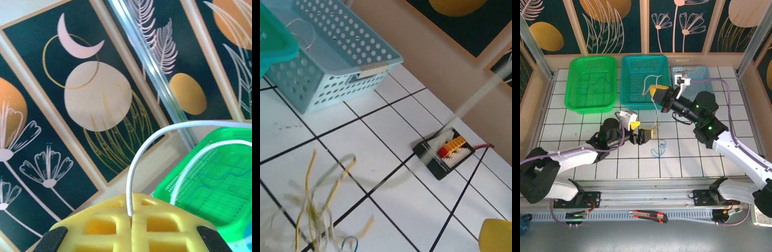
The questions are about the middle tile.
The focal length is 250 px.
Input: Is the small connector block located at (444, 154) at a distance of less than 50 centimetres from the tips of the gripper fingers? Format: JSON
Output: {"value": true}
